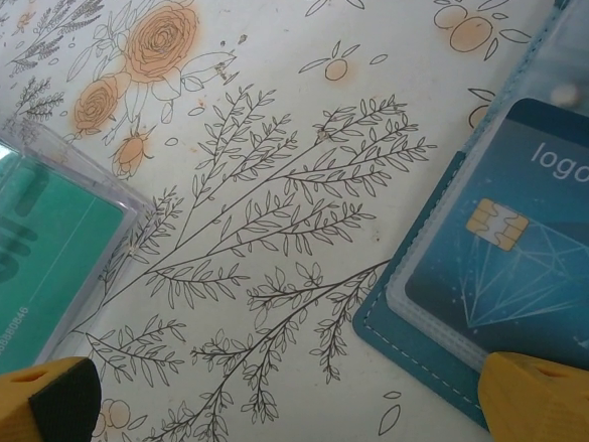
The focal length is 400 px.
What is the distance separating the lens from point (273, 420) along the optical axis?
0.115 metres

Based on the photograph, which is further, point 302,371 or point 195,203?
point 195,203

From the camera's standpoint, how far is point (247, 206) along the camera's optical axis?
138 millimetres

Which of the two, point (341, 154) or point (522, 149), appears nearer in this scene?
point (522, 149)

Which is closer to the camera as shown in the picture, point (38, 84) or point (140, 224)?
point (140, 224)

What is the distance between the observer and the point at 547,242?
9.4cm

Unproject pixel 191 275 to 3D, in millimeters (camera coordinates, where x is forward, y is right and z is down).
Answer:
(138, -36, 19)

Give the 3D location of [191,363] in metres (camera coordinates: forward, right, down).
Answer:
(0.129, -0.034, 0.047)

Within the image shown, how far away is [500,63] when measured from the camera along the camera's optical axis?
0.120 m

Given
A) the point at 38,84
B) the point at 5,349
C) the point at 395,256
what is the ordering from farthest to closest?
1. the point at 38,84
2. the point at 5,349
3. the point at 395,256

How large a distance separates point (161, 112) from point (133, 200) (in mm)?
42

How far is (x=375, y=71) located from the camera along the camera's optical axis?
0.134 m

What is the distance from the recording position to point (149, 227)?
0.150 meters

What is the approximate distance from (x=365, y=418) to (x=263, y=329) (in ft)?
0.128

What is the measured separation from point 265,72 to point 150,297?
94 millimetres

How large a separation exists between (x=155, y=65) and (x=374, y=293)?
0.136 meters

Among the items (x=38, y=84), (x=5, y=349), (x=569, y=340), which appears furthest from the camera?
(x=38, y=84)

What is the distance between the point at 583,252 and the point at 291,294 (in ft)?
0.247

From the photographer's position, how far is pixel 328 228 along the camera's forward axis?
0.411 feet

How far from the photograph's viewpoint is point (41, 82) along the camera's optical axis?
0.201 meters

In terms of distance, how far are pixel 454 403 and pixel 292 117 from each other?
3.98 inches

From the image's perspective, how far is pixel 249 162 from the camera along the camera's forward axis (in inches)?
5.60

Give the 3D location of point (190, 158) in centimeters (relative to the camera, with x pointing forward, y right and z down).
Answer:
(15.2, -4.0, -2.4)
